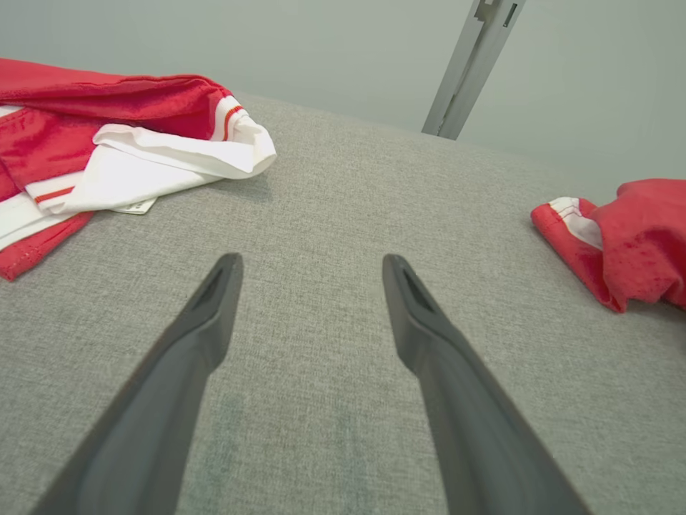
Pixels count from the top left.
Give me the depth of pixel (x=165, y=227). Use centimeters. Spell it out.
twenty centimetres
What's the range from the camera to pixel (x=548, y=295) (centimeters)? Spell it out.
twenty-four centimetres
Estimate depth: pixel (x=472, y=418). Use centimeters. Spell it out.
seven centimetres
Who is nearer to the camera, pixel (x=111, y=292) or pixel (x=665, y=209)?
pixel (x=111, y=292)
I'd like the distance from the camera to pixel (x=99, y=332). Use centimeters. Spell it out.
fifteen centimetres
Range to pixel (x=152, y=84) (centimeters)? Spell it out.
twenty-one centimetres
what is distance between pixel (x=665, y=209) and pixel (x=111, y=292)
Use centimeters. Spell it out.
thirty-two centimetres
